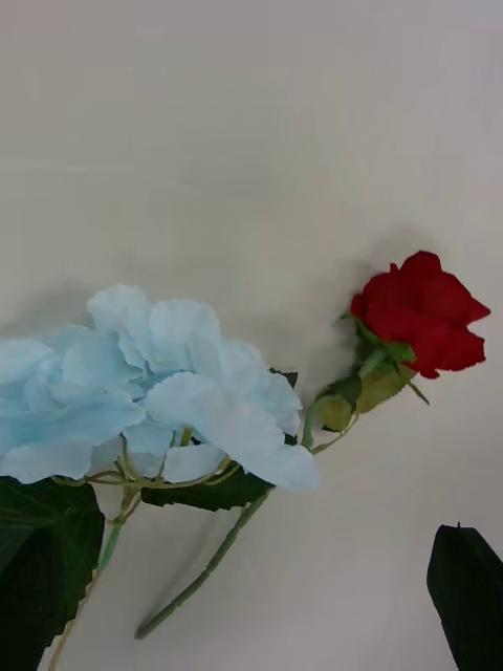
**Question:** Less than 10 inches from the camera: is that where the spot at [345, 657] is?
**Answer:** no

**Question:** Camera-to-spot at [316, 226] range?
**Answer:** 10.6 inches or so.

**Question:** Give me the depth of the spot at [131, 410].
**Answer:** About 6.7 inches from the camera.

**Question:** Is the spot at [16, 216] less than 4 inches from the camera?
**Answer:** no

